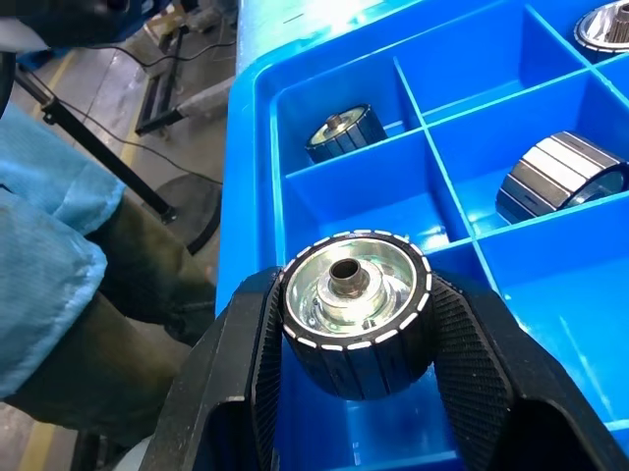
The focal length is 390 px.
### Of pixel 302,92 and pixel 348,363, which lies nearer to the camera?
It looks like pixel 348,363 is nearer.

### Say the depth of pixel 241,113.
It's roughly 6.6 inches from the lens.

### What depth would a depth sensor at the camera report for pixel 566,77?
The depth is 5.1 inches.

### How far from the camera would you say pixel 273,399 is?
It's 3.0 inches away.

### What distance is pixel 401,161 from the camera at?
About 5.9 inches.

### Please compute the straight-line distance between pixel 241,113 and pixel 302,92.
Estimated: 1.3 inches.

